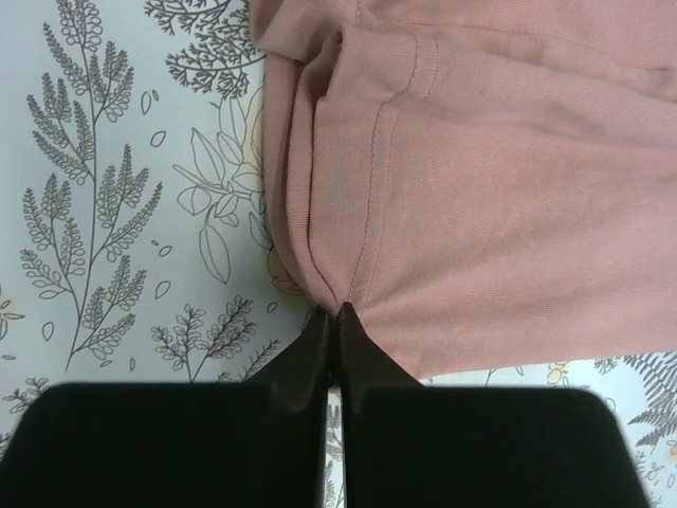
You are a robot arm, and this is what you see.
| depth reading for the point at (462,306) (inches) | 6 |
| the point at (152,182) distance from viewpoint (inches) | 5 |
| measured depth of the point at (194,161) (inches) | 5 |
| the point at (384,40) z distance from camera (inches) | 5 |
| the point at (48,47) observed depth (inches) | 4 |
| the point at (128,119) range from camera (inches) | 5 |
